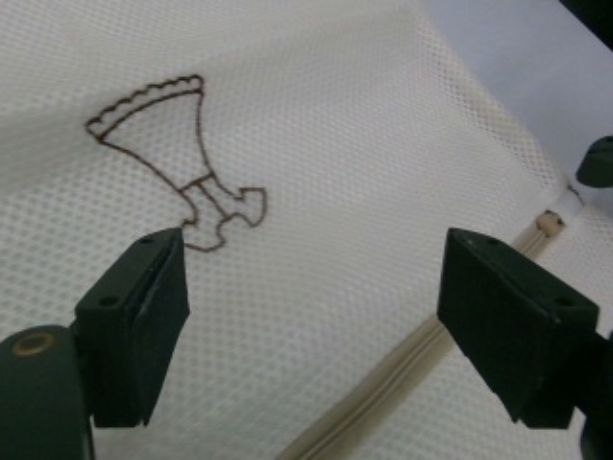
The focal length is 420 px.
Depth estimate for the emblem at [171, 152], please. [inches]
6.9 inches
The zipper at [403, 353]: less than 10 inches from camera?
yes
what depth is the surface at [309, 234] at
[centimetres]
18.7 centimetres
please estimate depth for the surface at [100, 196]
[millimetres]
155 millimetres
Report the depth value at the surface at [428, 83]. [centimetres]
27.2 centimetres
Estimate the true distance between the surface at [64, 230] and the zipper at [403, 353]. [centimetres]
14.5 centimetres
